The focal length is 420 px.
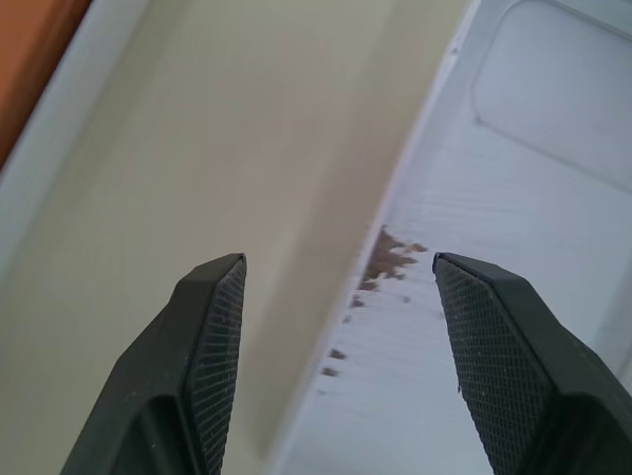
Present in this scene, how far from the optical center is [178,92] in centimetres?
13.6

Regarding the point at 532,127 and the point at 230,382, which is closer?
the point at 230,382

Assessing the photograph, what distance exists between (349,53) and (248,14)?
36 mm

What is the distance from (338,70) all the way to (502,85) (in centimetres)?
5.6

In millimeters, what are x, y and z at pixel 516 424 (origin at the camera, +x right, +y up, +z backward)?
(32, -30, -67)

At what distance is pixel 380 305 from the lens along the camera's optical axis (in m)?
0.14

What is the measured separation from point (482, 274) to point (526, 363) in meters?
0.02

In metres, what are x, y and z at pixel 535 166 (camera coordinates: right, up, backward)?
(0.076, 0.025, -0.146)

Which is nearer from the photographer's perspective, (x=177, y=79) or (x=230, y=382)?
(x=230, y=382)

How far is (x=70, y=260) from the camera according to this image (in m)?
0.13

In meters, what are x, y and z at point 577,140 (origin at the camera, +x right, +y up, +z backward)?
(0.091, 0.034, -0.146)

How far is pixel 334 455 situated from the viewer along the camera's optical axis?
141mm

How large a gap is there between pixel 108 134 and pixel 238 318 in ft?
0.28

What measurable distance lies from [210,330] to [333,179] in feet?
0.27

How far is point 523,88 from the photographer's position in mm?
144

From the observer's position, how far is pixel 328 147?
141 millimetres

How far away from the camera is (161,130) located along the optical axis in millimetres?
136

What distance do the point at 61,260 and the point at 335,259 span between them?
0.09m

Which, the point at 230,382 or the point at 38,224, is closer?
the point at 230,382

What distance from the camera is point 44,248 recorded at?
13.3 cm

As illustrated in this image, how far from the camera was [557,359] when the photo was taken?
2.45 inches
